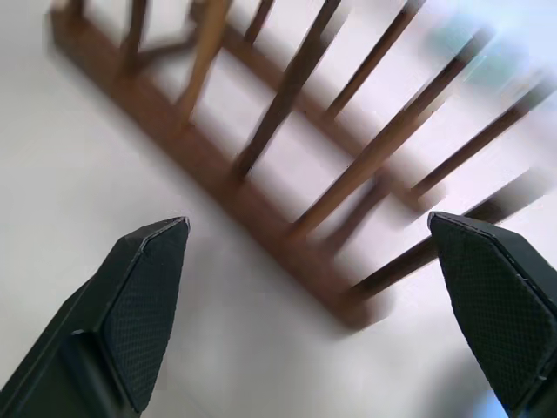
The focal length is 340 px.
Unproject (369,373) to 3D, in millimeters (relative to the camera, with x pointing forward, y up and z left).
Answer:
(141, -68, -39)

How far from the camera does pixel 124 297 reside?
0.063 m

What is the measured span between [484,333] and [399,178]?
0.154m

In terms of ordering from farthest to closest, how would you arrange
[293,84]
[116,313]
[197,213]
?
1. [197,213]
2. [293,84]
3. [116,313]

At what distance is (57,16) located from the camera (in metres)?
0.159

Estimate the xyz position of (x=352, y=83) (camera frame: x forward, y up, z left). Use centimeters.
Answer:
(22.3, 8.2, -5.1)

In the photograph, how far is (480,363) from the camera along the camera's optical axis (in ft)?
0.254

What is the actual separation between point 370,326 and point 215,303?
0.069 m

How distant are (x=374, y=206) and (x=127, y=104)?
13.8cm

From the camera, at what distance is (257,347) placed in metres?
0.130

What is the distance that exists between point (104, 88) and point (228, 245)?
0.093m

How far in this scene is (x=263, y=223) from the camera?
148 mm

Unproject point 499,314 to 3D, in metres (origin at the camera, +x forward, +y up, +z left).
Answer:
(0.070, -0.022, -0.047)

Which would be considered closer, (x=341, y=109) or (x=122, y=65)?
(x=122, y=65)

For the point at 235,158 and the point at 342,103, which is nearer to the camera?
the point at 235,158

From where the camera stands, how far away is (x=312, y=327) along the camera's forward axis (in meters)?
0.143

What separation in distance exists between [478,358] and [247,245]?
0.096m

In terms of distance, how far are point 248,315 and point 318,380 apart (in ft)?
0.120

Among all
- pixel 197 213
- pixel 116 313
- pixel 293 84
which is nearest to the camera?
pixel 116 313

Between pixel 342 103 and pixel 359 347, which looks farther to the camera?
pixel 342 103

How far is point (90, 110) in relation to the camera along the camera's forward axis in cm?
16.0

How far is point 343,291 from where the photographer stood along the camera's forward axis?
0.145 metres

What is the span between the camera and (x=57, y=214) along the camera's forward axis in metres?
0.127
